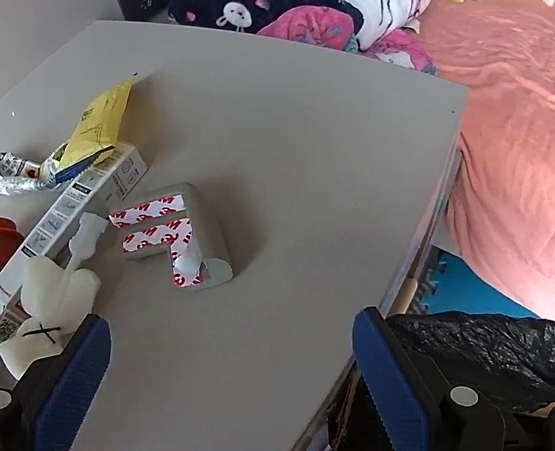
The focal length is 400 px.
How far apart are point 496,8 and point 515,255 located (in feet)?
2.257

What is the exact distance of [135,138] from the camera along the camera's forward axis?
0.303 meters

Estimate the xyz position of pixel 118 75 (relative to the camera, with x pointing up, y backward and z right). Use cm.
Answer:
(15.6, -36.8, -16.2)

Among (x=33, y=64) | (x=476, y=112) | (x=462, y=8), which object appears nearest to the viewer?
(x=33, y=64)

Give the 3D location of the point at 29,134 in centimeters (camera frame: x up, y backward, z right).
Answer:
(9.2, -33.8, -24.8)

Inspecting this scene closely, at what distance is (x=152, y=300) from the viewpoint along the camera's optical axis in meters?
0.220

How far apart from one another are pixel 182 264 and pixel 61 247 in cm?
8.7

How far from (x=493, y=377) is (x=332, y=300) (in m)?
0.194

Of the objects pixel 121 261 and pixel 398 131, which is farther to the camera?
pixel 398 131

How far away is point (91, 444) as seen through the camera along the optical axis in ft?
0.568

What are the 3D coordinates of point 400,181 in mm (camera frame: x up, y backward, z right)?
(28, -247, 79)

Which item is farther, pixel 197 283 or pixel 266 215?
pixel 266 215

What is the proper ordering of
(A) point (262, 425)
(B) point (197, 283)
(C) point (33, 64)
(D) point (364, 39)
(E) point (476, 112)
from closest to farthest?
1. (A) point (262, 425)
2. (B) point (197, 283)
3. (C) point (33, 64)
4. (D) point (364, 39)
5. (E) point (476, 112)

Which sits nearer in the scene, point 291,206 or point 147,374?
point 147,374

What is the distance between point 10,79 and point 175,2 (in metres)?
0.277

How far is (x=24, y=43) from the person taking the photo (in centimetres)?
39.9

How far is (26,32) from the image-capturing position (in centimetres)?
39.4

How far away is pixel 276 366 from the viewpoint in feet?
0.630

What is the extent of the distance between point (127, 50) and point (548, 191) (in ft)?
2.330

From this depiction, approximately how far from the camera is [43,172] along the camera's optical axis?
0.275m

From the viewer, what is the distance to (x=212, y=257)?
0.201 m

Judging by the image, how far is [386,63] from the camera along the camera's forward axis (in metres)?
0.317

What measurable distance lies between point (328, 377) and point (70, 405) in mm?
133
